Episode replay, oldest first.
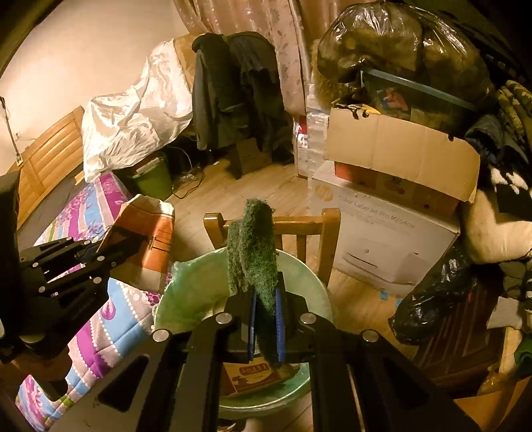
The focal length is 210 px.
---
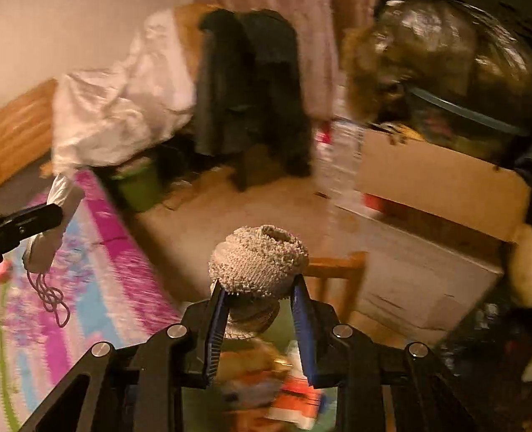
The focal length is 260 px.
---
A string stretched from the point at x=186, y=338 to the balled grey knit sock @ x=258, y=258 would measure 4.7 cm.
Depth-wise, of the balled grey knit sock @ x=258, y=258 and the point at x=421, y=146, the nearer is the balled grey knit sock @ x=258, y=258.
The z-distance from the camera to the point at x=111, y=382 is 5.5 cm.
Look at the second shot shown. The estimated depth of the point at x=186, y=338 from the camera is 7.6 cm.
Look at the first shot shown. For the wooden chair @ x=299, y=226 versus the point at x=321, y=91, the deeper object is the point at x=321, y=91.
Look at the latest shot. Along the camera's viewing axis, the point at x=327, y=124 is 120.7 cm out.
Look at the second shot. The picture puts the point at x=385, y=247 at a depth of 63.3 cm.
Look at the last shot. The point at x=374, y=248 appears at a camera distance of 66.4 cm.
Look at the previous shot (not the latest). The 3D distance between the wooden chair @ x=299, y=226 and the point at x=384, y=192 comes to 32.7 cm.
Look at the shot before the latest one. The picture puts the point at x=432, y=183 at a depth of 32.2 cm.
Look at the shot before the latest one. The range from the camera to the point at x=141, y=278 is 15.9 cm.
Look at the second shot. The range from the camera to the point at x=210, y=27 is 88.6 cm.
